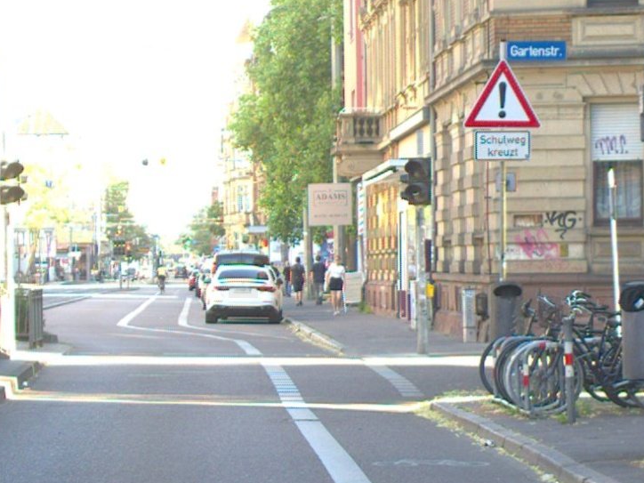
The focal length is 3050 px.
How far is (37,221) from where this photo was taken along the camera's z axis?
47.7 meters

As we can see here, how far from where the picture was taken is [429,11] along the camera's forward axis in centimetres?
7309

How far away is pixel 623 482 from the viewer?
2015 cm

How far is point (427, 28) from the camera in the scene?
73.1m

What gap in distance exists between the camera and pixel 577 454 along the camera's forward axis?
2300 cm

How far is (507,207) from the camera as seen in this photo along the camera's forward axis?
2178 inches

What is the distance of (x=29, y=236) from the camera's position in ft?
156

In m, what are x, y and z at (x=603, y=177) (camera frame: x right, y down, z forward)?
(4.72, -1.06, 51.21)

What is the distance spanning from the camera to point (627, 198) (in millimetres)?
51692

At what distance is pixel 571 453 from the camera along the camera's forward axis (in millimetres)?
23395
